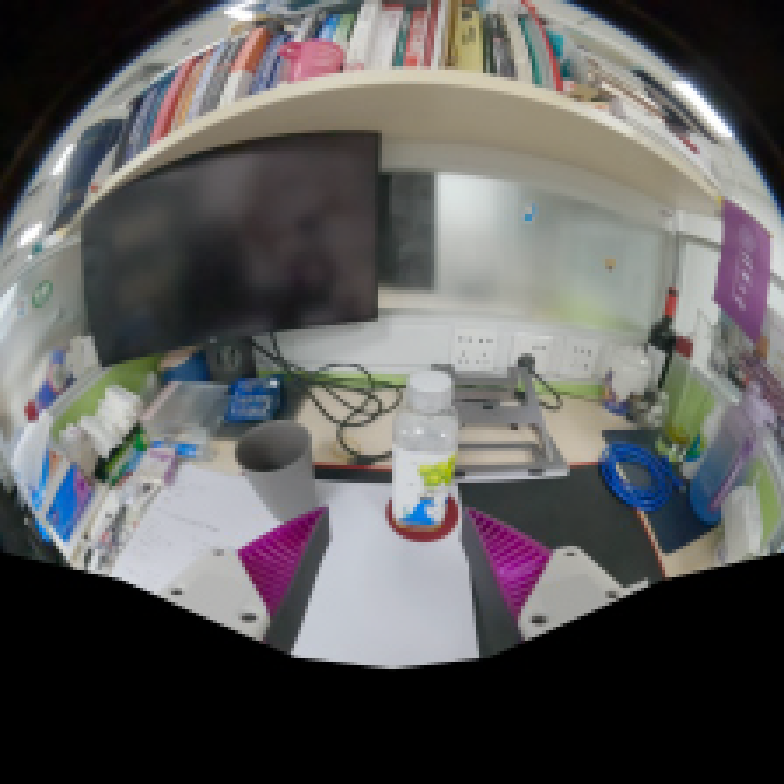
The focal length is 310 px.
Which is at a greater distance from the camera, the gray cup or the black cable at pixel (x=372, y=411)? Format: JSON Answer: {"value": "black cable"}
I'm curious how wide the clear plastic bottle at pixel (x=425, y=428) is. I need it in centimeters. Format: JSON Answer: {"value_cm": 5.4}
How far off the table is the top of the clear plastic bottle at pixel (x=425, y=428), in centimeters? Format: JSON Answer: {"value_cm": 17.9}
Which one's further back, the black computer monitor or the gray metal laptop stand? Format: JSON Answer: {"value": "gray metal laptop stand"}
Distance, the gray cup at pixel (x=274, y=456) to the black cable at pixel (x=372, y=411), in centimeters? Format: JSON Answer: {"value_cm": 22.2}
